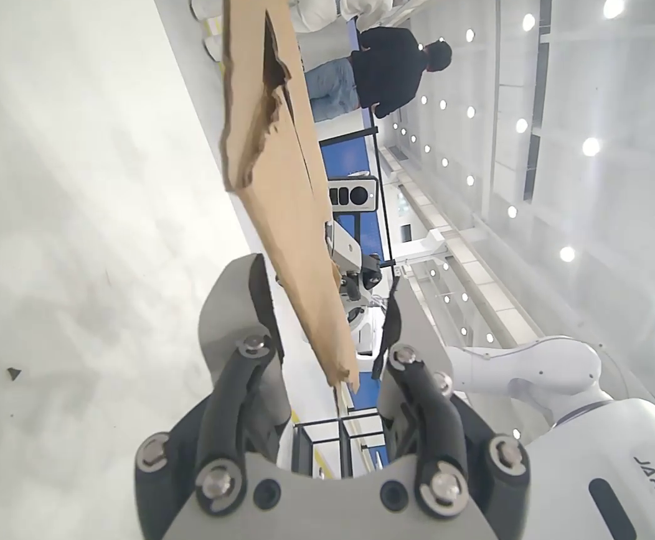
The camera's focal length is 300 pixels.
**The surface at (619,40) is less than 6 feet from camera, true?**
no

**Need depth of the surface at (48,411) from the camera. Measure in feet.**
0.6 feet

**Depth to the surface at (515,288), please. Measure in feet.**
14.9 feet

